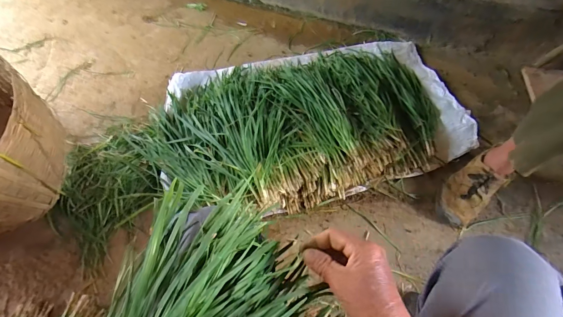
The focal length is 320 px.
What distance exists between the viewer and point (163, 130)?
0.896 meters

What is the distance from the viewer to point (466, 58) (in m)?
1.070

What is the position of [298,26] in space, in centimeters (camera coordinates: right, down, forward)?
(6.3, -50.1, 119.7)

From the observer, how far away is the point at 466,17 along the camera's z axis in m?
1.024

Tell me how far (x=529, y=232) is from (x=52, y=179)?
1.186m

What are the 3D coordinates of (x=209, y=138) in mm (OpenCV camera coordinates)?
(-184, -52, 811)

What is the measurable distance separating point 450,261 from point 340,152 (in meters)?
0.415

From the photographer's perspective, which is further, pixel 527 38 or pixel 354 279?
pixel 527 38

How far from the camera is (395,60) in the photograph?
107.5 cm

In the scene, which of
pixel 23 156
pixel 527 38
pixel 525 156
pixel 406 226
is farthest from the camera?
pixel 527 38

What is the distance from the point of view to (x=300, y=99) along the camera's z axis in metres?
0.823

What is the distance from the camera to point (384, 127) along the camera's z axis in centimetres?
78.4

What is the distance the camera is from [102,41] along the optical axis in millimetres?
1133

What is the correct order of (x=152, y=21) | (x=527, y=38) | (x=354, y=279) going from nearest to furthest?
(x=354, y=279) → (x=527, y=38) → (x=152, y=21)

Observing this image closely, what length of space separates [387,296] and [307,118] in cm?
55.3

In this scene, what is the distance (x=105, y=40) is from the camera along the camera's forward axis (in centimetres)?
113.6

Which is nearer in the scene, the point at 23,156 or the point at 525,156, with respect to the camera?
the point at 525,156

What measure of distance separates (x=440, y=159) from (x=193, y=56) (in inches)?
33.50

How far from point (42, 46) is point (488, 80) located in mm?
1535

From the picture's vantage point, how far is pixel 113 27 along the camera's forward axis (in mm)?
1177

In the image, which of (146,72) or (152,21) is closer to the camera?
(146,72)

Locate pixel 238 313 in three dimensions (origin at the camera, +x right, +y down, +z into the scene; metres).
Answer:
(-0.043, 0.152, 0.310)

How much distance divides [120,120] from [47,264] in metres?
0.426
